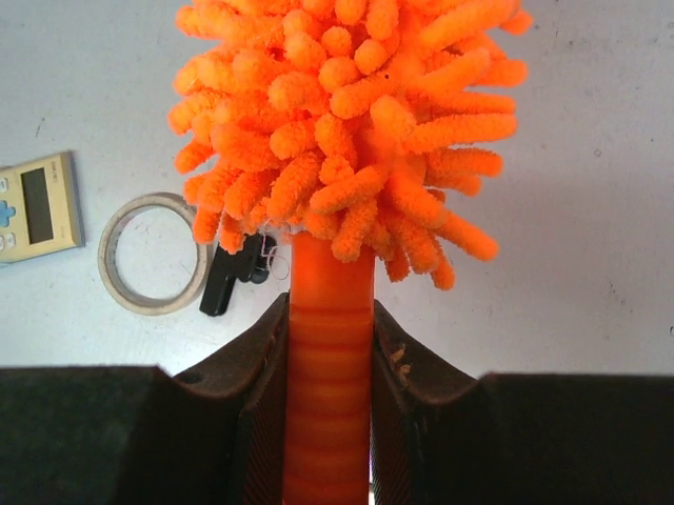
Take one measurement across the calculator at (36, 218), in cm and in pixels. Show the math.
True size ~ 7.7 cm
Edges: (28, 162), (42, 254)
Size in the image = sqrt((42 - 28)**2 + (254 - 162)**2) = 93 px
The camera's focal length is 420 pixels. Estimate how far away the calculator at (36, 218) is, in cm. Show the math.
Distance from the camera = focal length * true size / size in the image = 420 * 7.7 / 93 = 34.8 cm
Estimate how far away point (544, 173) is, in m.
0.280
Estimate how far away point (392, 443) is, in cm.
7.1
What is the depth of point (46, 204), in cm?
33.0
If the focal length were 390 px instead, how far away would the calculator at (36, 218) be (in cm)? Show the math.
Distance from the camera = focal length * true size / size in the image = 390 * 7.7 / 93 = 32.3 cm
